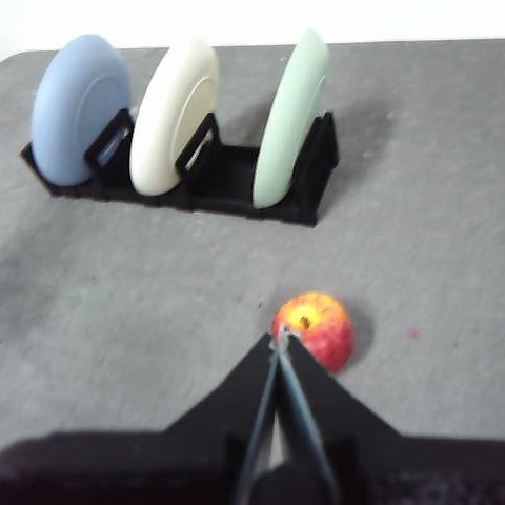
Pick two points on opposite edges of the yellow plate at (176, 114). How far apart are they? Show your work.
True size ≈ 18.0 cm
Opposite edges: (137, 189), (207, 43)
Size in the image = √((207 - 137)² + (189 - 43)²) = 162 px
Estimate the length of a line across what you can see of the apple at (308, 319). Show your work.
True size ≈ 7.2 cm
Opposite edges: (283, 304), (353, 347)
Size in the image = √((353 - 283)² + (347 - 304)²) = 82 px
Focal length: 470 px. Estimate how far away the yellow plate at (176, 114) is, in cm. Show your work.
Depth = focal length · true size / size in the image = 470 · 18.0 / 162 = 52.2 cm
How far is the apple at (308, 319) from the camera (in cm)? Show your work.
Depth = focal length · true size / size in the image = 470 · 7.2 / 82 = 41.3 cm
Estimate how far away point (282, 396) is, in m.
0.112
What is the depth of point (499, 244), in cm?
49.1
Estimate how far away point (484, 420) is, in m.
0.390
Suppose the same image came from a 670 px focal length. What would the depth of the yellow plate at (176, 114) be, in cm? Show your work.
Depth = focal length · true size / size in the image = 670 · 18.0 / 162 = 74.4 cm
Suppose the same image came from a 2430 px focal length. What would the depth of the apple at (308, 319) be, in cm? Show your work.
Depth = focal length · true size / size in the image = 2430 · 7.2 / 82 = 213.4 cm
